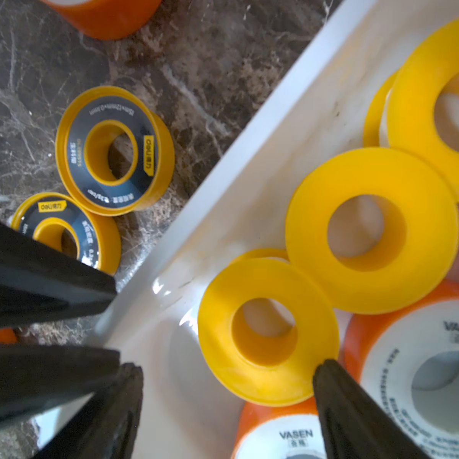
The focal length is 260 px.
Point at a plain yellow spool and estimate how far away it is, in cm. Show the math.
Location: (376, 282)
Opposite edges: (315, 170), (433, 287)
Size in pixels = √((433 - 315)² + (287 - 170)²) = 166 px
Physical size ≈ 5.7 cm
Depth = focal length · physical size / size in pixels = 260 · 5.7 / 166 = 8.9 cm
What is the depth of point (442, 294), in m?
0.10
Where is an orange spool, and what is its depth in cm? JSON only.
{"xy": [108, 20], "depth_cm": 12.0}
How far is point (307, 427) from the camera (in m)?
0.11
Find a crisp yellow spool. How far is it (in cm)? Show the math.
Location: (264, 367)
Opposite edges: (229, 390), (302, 274)
Size in pixels = √((302 - 229)² + (390 - 274)²) = 137 px
Physical size ≈ 5.5 cm
Depth = focal length · physical size / size in pixels = 260 · 5.5 / 137 = 10.4 cm
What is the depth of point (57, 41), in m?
0.14
